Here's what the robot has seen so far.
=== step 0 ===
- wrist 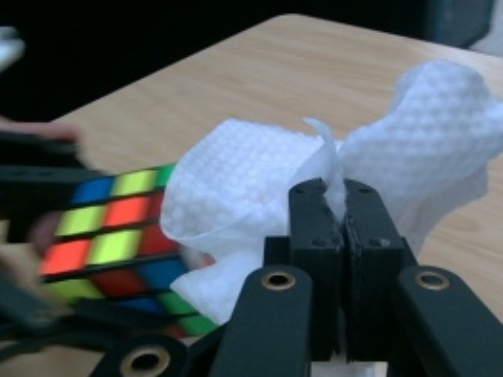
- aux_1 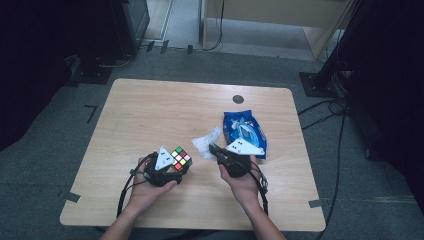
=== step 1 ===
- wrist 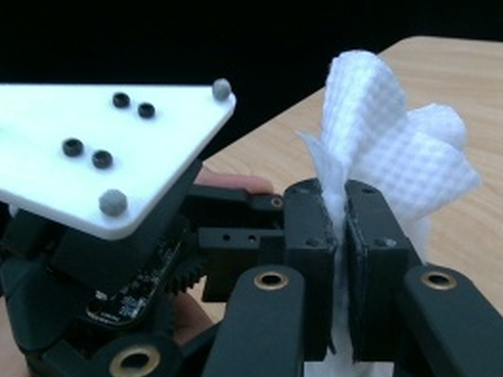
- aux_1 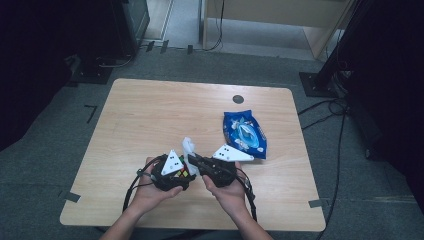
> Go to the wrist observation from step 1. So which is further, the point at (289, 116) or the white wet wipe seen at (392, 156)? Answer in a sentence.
When the point at (289, 116) and the white wet wipe seen at (392, 156) are compared by camera distance, the farther is the point at (289, 116).
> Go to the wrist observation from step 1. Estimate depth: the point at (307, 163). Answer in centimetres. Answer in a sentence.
The range from the camera to the point at (307, 163) is 42.3 cm.
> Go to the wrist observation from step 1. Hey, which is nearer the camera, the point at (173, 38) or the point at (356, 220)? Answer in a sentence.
For the point at (173, 38) versus the point at (356, 220), closer to the camera is the point at (356, 220).
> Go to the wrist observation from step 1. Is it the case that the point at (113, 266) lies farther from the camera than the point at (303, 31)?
no
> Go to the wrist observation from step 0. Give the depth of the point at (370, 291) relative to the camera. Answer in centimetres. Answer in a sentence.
The estimated depth of the point at (370, 291) from the camera is 7.4 cm.
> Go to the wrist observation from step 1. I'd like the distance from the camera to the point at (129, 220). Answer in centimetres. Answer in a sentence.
The point at (129, 220) is at a depth of 8.8 cm.
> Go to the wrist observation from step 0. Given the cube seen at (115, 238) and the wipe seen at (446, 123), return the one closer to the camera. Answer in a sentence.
Of the cube seen at (115, 238) and the wipe seen at (446, 123), the one in front from the camera's view is the wipe.
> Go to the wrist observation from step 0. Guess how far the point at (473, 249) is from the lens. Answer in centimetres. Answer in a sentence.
The distance from the camera to the point at (473, 249) is 24.7 cm.
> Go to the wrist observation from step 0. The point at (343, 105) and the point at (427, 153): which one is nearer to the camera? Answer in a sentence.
Of the two, the point at (343, 105) and the point at (427, 153), the one nearest the camera is the point at (427, 153).
